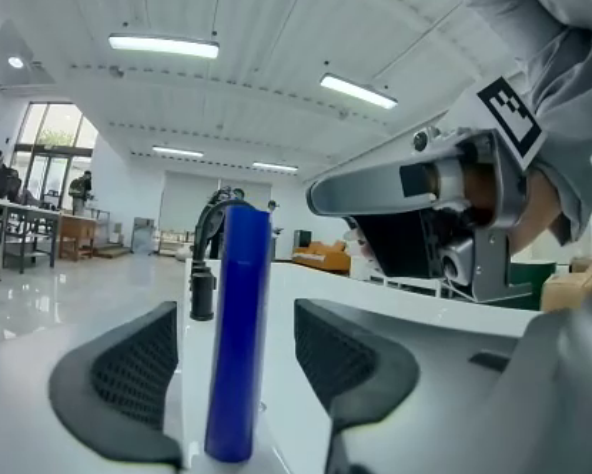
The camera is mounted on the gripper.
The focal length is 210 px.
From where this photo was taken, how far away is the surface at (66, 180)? That's 317.8 centimeters.
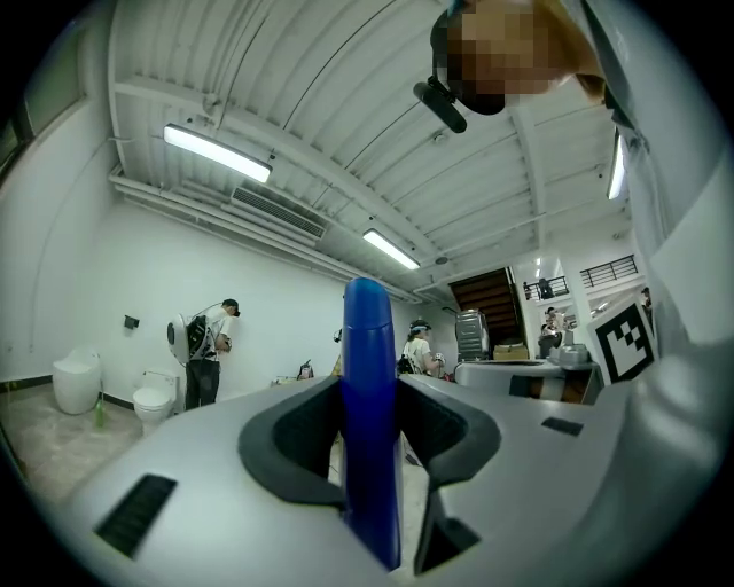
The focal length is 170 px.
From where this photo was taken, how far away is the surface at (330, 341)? That's 287.5 centimeters.
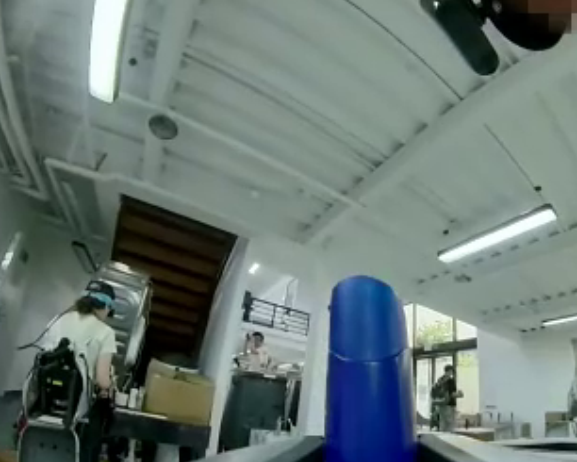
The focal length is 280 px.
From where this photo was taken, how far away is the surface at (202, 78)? That's 192.2 centimeters.
